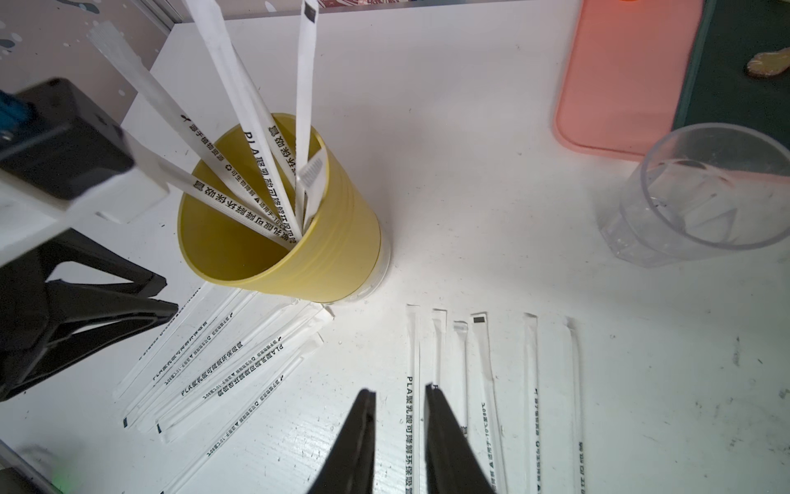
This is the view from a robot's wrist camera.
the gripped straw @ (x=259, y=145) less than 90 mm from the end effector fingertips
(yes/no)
no
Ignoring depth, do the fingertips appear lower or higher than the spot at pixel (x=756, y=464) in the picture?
higher
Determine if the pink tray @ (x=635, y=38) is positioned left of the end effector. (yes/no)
no
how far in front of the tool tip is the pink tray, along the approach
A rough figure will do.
314 mm
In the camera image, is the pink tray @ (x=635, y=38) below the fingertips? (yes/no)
no
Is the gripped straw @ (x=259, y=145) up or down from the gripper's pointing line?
up
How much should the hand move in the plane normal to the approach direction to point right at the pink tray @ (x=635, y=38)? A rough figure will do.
265 mm right; 142 mm up
